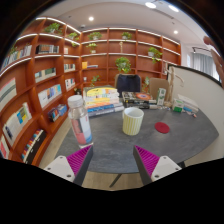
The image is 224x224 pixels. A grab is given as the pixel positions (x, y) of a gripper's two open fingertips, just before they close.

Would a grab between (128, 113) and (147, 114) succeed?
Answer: No

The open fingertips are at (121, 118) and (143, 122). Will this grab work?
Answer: Yes

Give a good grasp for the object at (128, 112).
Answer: [[122, 116], [143, 119]]

